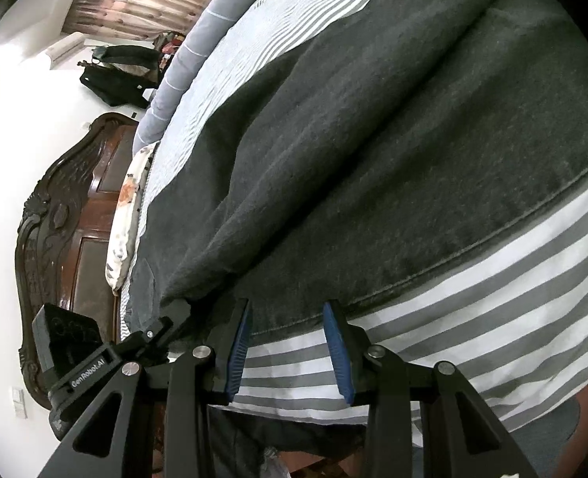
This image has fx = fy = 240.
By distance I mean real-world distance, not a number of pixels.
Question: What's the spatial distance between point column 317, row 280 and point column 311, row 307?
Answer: Taking depth into account, point column 317, row 280 and point column 311, row 307 are 14mm apart.

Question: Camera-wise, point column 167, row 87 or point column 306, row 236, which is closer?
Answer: In the comparison between point column 167, row 87 and point column 306, row 236, the closer to the camera is point column 306, row 236.

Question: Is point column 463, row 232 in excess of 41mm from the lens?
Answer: Yes.

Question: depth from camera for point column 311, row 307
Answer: From where the picture was taken, point column 311, row 307 is about 115mm away.

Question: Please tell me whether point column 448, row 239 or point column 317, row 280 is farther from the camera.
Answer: Ranking point column 448, row 239 and point column 317, row 280 by depth, the farther comes out as point column 317, row 280.

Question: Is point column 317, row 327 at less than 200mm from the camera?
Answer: Yes.

